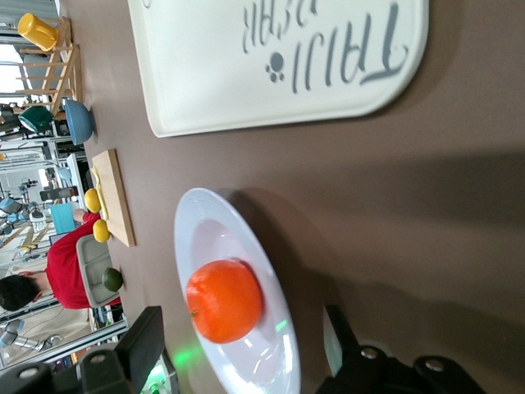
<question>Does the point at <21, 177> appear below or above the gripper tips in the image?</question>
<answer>above</answer>
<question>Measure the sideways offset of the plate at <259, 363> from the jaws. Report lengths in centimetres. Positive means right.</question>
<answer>0.7</answer>
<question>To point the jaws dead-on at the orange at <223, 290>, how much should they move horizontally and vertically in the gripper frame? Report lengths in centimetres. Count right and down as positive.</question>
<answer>(-2.3, 3.0)</answer>
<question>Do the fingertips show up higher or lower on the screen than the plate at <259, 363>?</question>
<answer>higher</answer>
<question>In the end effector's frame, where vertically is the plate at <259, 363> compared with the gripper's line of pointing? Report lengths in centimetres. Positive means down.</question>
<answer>11.2</answer>
